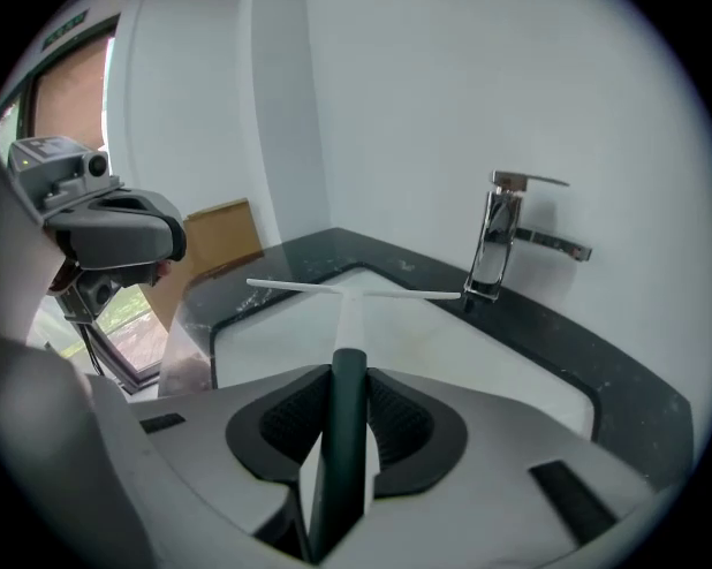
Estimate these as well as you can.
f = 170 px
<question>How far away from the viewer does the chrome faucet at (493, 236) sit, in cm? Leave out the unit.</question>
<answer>18.3</answer>
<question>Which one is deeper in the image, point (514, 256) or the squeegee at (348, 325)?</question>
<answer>point (514, 256)</answer>
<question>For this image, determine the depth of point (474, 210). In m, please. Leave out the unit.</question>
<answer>0.244</answer>
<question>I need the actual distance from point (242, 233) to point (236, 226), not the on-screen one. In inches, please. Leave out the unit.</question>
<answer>1.7</answer>
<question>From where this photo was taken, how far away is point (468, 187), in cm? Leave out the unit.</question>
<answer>23.5</answer>
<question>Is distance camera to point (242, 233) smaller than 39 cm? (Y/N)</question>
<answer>N.</answer>
